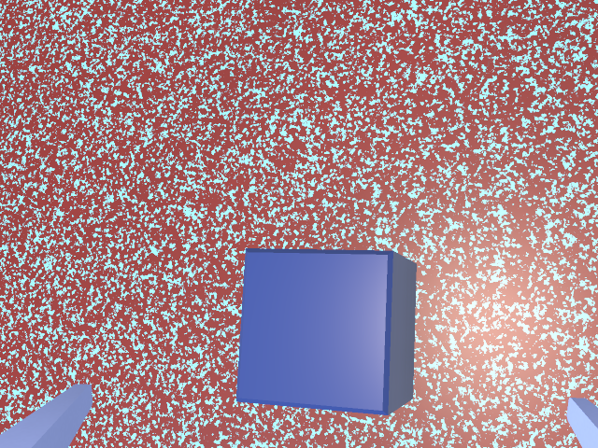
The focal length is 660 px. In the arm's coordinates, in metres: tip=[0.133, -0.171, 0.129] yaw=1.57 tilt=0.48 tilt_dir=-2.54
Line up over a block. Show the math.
Block: pixel (327, 329)
Spot straight below the gripper: (363, 387)
Gap right in the image ≈ -0.010 m
Gap up in the image ≈ 0.015 m
Image right, in the arm's axes = (cos(yaw), sin(yaw)) = (cos(1.57), sin(1.57)) = (0.001, 1.000)
Image up, in the arm's axes = (-sin(yaw), cos(yaw)) = (-1.000, 0.001)
Move = gap right · image right + gap up · image up = -0.010 · (0.001, 1.000) + 0.015 · (-1.000, 0.001) = (-0.015, -0.010) m
New position = tip + move = (0.133, -0.171) + (-0.015, -0.010) = (0.118, -0.181) m
Distance to move = √((-0.015)² + (-0.010)²) = 0.018 m
Already lined up (within 0.02 m)? 0.018 < 0.02, so yes
